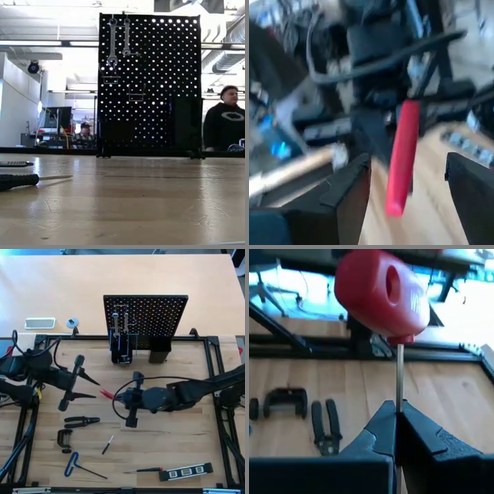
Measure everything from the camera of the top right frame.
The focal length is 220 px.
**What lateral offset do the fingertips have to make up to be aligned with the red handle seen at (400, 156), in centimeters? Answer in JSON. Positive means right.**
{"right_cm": -0.5}

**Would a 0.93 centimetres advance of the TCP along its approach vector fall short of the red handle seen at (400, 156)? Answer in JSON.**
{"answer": true}

